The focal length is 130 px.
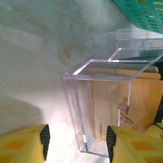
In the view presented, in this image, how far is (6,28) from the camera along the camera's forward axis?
0.06 metres

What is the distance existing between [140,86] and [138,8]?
7.0 centimetres

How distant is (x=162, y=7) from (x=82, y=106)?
0.10 meters

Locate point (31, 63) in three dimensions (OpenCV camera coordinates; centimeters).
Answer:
(-3.0, -1.1, 8.0)

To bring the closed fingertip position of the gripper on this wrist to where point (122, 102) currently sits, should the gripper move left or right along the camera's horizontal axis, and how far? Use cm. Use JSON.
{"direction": "right", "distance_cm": 3.6}

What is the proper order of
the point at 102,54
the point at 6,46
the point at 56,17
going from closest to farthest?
the point at 6,46 < the point at 56,17 < the point at 102,54

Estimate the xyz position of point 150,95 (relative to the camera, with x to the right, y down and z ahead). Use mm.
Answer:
(54, 11, 105)

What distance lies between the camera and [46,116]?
3.93 inches

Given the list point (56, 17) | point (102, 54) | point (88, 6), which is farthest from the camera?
point (102, 54)

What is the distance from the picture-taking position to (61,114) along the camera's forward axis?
0.11 meters

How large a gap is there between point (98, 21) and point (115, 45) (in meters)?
0.05

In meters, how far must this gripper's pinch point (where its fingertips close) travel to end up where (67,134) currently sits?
0.04

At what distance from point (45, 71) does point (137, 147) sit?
0.07 meters

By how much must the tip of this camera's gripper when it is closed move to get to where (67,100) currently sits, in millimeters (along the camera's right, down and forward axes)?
(-10, -19, 21)

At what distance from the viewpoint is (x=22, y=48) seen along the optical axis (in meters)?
0.07

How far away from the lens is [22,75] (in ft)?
0.25

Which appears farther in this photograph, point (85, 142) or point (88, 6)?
point (85, 142)

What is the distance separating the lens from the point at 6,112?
2.92 inches

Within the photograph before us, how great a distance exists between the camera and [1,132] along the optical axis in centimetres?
7.4

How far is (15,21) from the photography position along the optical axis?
0.219ft

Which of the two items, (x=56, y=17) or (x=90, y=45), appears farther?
(x=90, y=45)

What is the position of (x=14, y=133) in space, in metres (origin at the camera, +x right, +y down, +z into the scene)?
(-0.038, 0.029, 0.074)

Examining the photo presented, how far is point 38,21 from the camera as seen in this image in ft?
0.25

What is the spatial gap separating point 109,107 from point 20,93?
75 mm

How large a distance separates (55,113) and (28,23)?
0.224ft

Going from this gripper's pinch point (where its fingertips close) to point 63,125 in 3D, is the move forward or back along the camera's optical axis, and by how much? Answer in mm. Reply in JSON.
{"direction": "forward", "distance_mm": 26}

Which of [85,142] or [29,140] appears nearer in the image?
[29,140]
